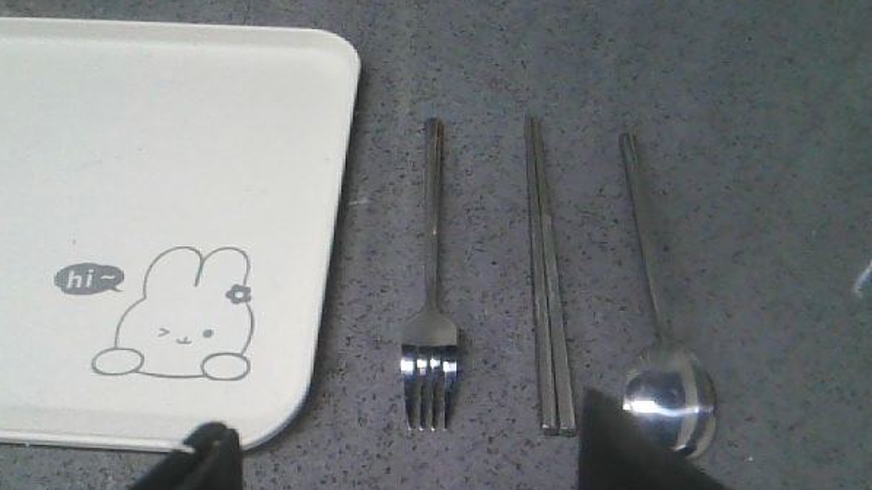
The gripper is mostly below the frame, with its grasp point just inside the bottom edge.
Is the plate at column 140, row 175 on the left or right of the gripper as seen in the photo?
Left

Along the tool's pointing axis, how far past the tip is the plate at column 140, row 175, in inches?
10.7 inches

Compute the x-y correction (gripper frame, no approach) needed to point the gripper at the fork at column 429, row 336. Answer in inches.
Right 0.3 inches, down 2.6 inches

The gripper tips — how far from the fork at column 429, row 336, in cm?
19.9 centimeters

